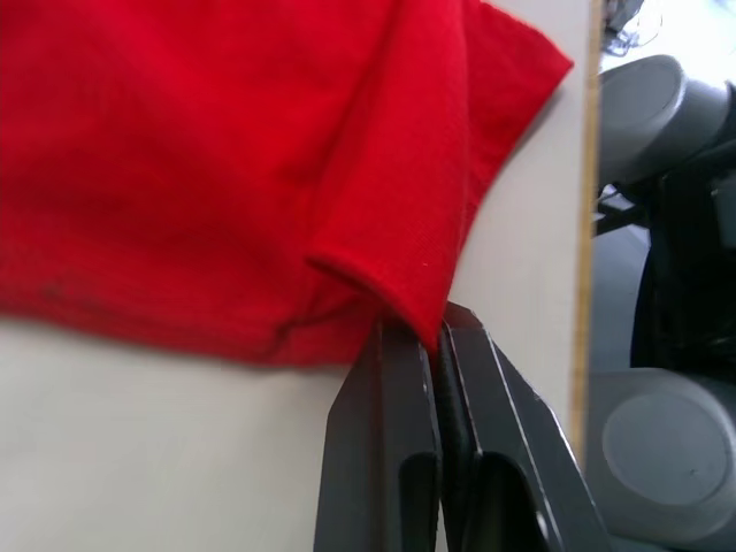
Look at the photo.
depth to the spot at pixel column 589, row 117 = 15.9 centimetres.
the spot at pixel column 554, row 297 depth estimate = 12.6 centimetres.
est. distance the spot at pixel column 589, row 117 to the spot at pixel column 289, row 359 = 13.5 centimetres.
